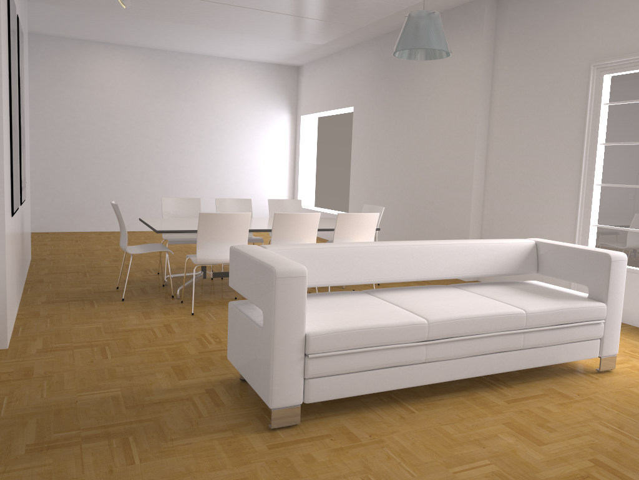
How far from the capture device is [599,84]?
5.50 metres

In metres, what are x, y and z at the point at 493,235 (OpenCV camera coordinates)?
(2.15, 0.09, 6.85)

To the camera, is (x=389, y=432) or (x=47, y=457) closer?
(x=47, y=457)

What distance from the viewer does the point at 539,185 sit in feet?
20.3

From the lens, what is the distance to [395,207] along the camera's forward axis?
8.51 meters

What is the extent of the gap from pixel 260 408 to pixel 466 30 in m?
5.68

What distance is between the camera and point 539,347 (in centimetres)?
358

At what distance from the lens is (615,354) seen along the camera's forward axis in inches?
154

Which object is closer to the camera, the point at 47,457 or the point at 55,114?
the point at 47,457

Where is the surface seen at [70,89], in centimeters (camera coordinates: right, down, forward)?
(-451, -253, 1004)

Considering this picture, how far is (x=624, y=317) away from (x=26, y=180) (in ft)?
21.4

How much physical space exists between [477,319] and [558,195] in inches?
128

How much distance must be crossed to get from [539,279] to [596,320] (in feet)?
8.23

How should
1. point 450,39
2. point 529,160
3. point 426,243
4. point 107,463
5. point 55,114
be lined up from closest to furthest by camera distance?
point 107,463 → point 426,243 → point 529,160 → point 450,39 → point 55,114

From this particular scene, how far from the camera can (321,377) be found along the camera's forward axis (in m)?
2.91

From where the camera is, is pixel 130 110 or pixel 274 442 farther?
pixel 130 110

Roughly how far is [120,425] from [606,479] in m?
2.34

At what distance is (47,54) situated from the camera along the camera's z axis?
9817 mm

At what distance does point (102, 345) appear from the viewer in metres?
4.05

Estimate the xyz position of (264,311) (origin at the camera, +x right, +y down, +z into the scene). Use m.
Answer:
(-0.28, 0.43, 2.85)

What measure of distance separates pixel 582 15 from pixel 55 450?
234 inches

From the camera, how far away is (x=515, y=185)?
256 inches

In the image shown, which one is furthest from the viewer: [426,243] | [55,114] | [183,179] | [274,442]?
[183,179]
